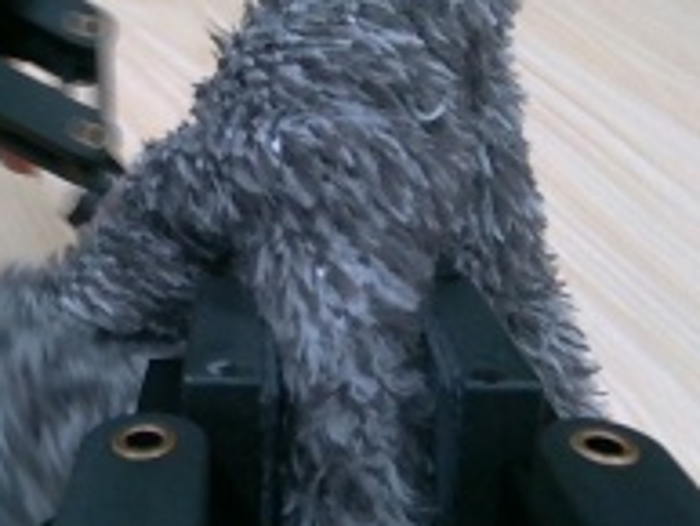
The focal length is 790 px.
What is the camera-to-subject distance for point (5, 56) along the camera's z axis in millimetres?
150

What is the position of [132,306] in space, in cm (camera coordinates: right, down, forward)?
(-2.7, 0.5, 9.4)

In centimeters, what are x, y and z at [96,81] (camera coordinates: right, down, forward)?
(-5.1, -3.6, 15.2)

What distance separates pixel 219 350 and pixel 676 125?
0.35m

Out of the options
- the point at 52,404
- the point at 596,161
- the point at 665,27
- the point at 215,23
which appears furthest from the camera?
the point at 665,27

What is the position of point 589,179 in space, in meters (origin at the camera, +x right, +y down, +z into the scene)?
(0.098, -0.035, 0.344)

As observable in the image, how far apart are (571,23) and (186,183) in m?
0.37

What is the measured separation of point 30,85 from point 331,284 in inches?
3.46

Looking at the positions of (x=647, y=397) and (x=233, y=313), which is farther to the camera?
(x=647, y=397)

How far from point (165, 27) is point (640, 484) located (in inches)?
13.87

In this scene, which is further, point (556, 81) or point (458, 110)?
point (556, 81)

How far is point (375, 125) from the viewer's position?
0.09 m

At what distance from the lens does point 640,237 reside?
32.4 cm

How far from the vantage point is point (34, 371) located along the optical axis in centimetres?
8.9

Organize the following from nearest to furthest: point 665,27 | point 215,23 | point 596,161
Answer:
point 596,161, point 215,23, point 665,27

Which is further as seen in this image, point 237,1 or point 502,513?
point 237,1

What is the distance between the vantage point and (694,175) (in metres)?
0.35

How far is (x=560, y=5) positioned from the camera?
1.422 feet

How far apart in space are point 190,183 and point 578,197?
0.881 feet

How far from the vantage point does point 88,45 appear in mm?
146

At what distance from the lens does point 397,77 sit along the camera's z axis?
9.1 cm

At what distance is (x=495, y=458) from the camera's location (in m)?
0.08

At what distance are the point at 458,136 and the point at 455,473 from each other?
3.9cm
